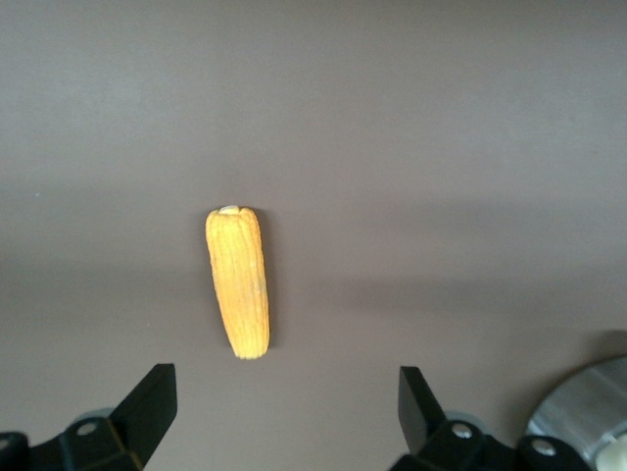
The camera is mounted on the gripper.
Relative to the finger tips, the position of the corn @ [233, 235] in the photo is higher.
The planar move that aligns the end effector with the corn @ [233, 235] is 6.2 centimeters to the left and 4.0 centimeters up.
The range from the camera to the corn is 34.5 centimeters.
